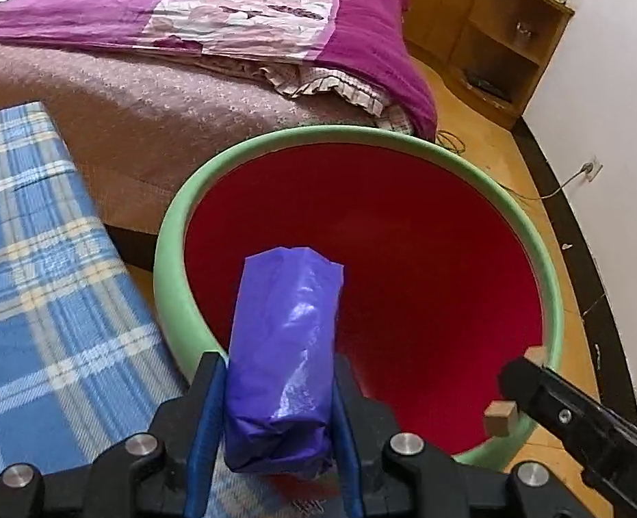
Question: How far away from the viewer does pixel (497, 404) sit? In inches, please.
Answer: 6.1 in

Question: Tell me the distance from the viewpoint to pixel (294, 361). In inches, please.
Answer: 4.2 in

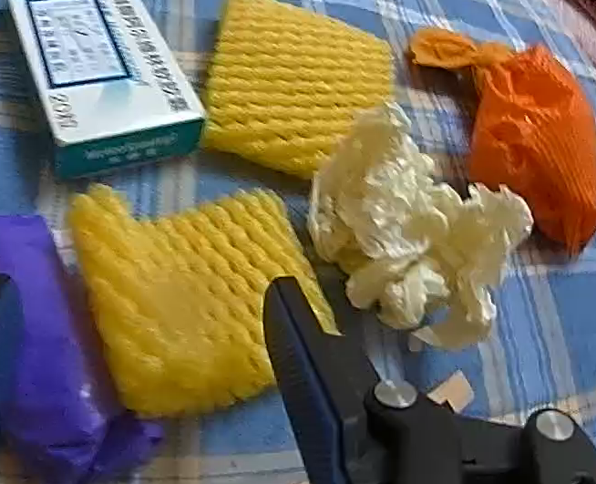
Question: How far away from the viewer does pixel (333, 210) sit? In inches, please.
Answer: 6.9 in

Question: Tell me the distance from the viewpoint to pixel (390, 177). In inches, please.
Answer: 6.4 in

